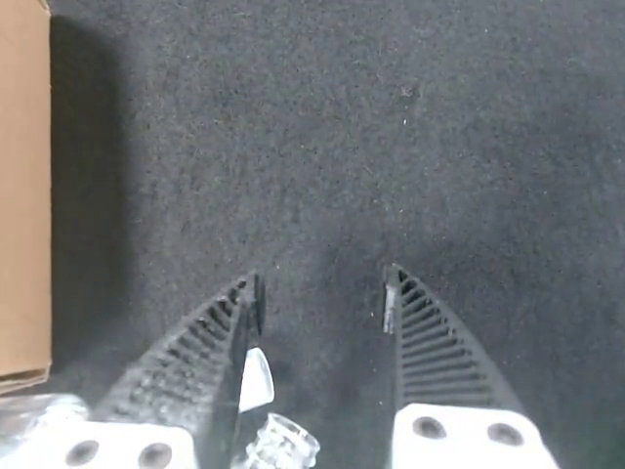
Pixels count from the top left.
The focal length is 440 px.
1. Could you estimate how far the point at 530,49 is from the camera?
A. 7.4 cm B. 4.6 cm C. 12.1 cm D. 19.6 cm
D
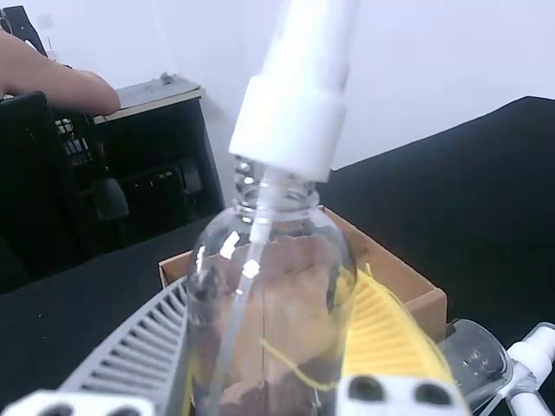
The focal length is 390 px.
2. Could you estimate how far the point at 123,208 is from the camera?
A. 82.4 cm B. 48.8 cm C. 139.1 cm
A
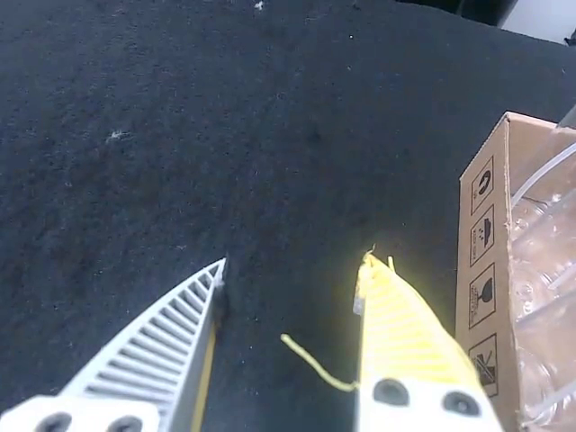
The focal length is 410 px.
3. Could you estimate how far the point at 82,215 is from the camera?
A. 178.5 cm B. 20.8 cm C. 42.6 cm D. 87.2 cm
B
